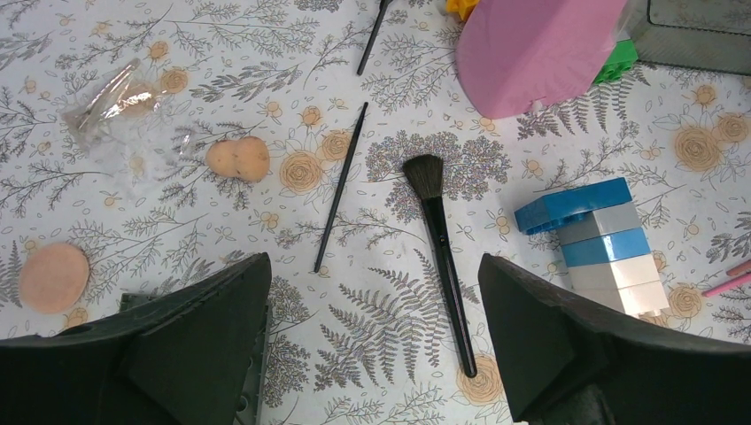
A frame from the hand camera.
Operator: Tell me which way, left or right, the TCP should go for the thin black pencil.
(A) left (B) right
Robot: A
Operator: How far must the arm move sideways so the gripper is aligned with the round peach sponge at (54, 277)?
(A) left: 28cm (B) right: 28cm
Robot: A
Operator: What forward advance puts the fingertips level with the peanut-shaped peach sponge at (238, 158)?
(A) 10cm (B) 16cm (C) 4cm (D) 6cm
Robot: B
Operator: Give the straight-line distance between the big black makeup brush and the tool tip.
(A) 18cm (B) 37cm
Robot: A
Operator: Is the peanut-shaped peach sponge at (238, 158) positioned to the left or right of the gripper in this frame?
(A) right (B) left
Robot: B
